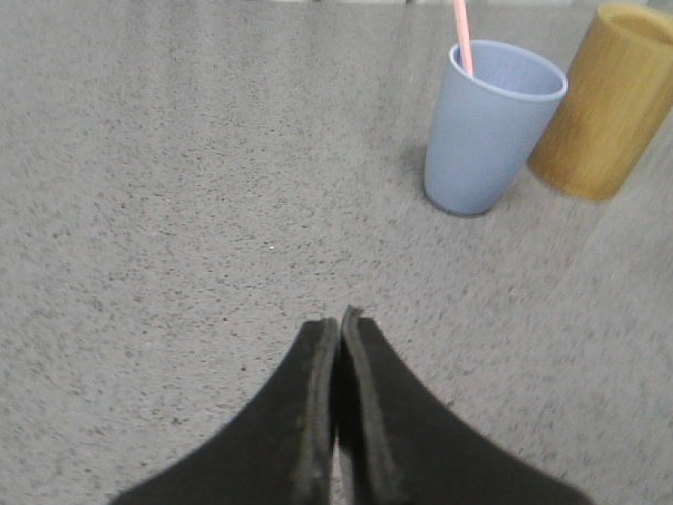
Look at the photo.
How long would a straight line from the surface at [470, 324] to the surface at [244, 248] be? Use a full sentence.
The segment joining the surface at [470, 324] and the surface at [244, 248] has a length of 14.6 cm.
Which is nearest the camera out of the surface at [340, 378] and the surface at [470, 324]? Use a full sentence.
In the depth comparison of the surface at [340, 378] and the surface at [470, 324], the closer one is the surface at [340, 378].
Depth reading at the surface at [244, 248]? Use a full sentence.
The camera sees the surface at [244, 248] at a depth of 34.3 cm.
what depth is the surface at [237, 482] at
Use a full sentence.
The surface at [237, 482] appears at a camera distance of 6.4 cm.
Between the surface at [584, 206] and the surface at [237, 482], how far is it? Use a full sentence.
As the crow flies, the surface at [237, 482] to the surface at [584, 206] is 43.7 cm.
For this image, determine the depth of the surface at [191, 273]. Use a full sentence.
The surface at [191, 273] lies at roughly 32.1 cm from the camera.
